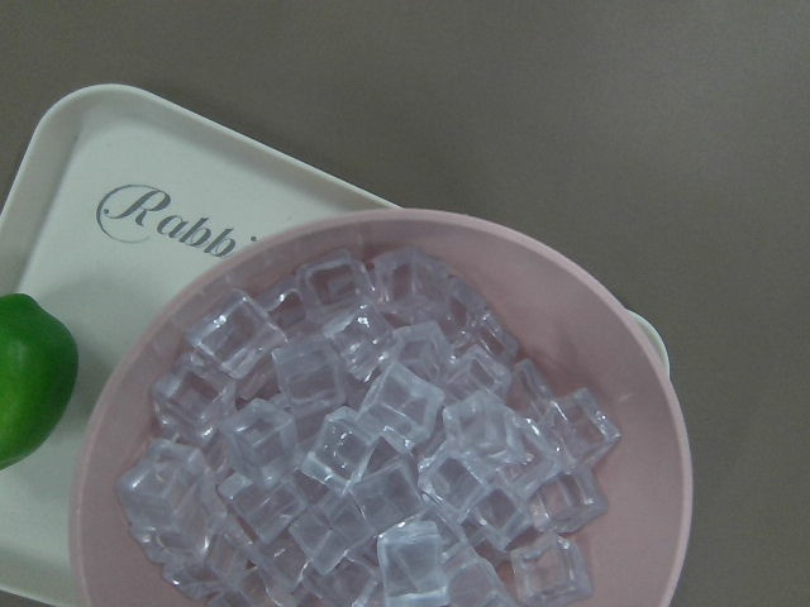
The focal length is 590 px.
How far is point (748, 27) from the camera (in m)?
0.293
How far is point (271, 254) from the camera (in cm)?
17.8
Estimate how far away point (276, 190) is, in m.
0.267
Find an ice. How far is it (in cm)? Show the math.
Location: (552, 578)
Edges: (516, 580), (584, 562)
Apparent size = sqrt((584 - 516)**2 + (580 - 562)**2) = 70 px
Actual size ~ 2.9 cm
Distance = focal length * actual size / apparent size = 590 * 2.9 / 70 = 24.4 cm
